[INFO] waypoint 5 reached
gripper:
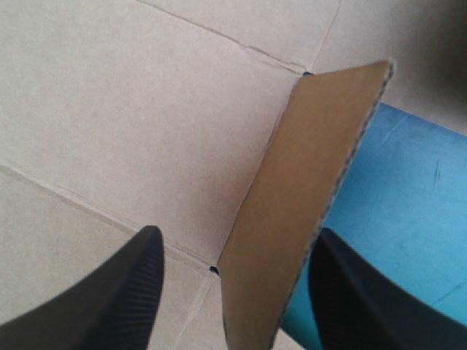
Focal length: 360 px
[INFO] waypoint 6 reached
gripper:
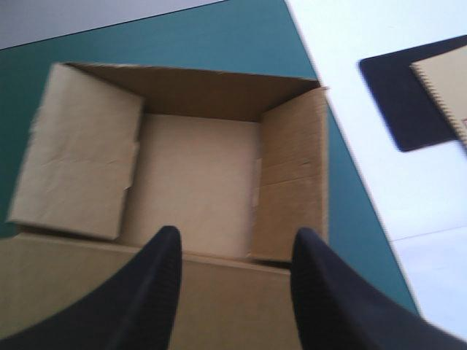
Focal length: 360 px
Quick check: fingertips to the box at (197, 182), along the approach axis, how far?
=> 30.4 cm
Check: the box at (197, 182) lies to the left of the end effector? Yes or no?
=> yes
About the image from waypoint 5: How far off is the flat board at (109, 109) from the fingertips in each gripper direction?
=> 6.2 cm to the left, 3.2 cm up, 7.3 cm forward
